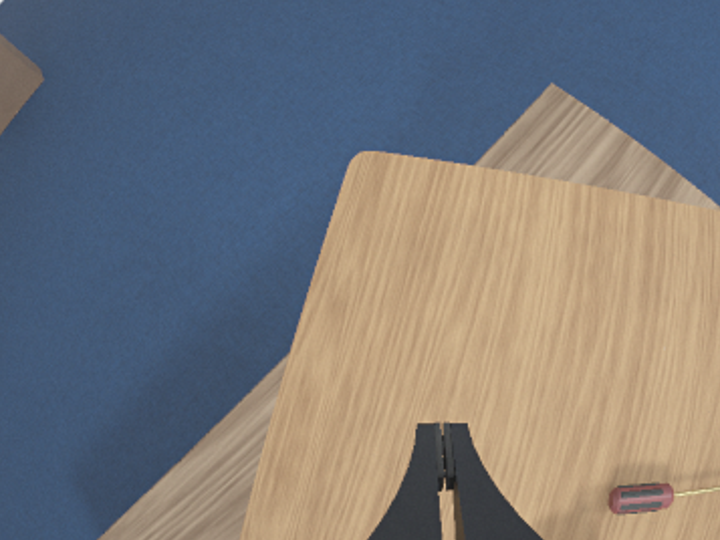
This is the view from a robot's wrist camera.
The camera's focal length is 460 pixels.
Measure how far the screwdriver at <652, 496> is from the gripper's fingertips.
Distance is 9.2 inches.
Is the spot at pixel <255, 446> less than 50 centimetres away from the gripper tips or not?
yes
